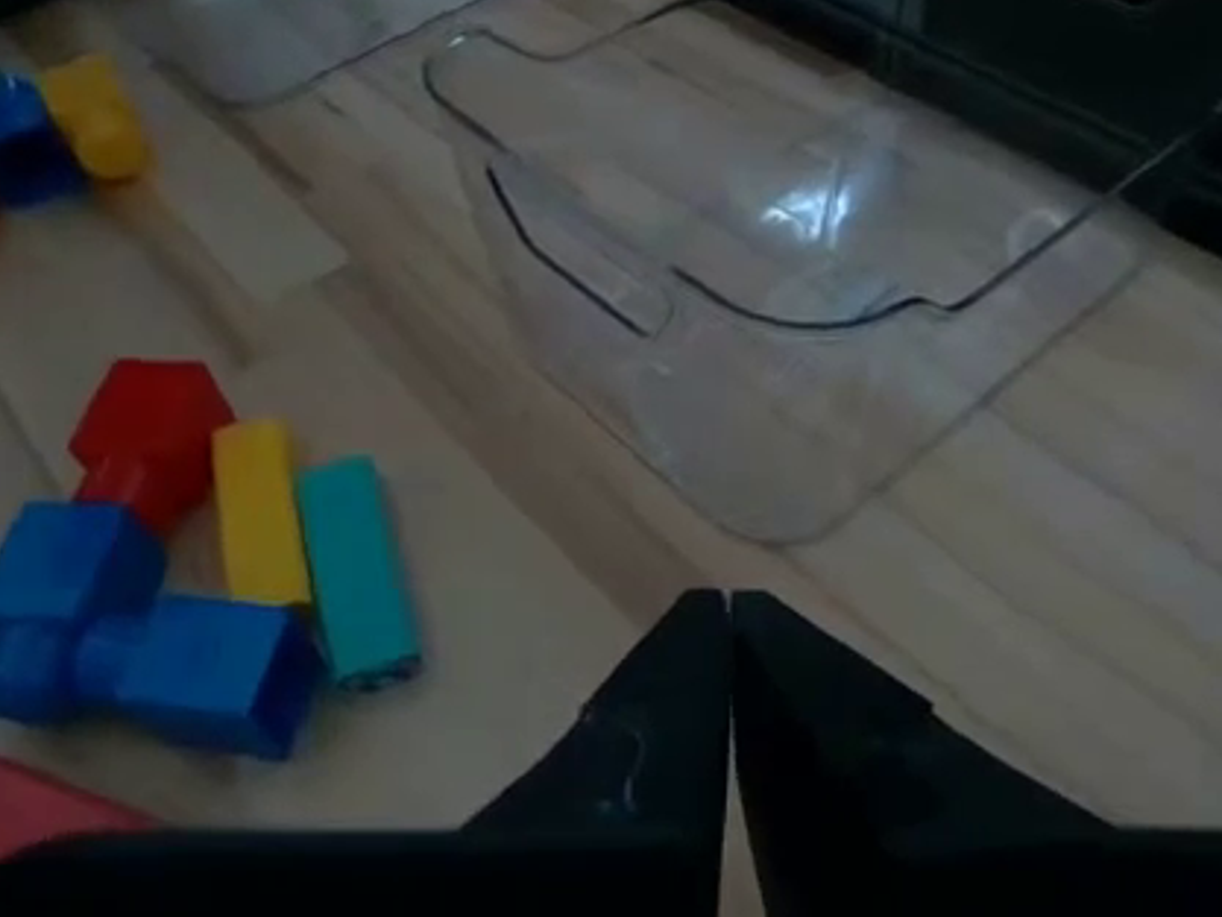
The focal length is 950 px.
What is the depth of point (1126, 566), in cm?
28.8
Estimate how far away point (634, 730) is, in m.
0.070
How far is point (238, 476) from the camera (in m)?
0.299
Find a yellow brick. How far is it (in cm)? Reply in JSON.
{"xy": [265, 561], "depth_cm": 28.1}
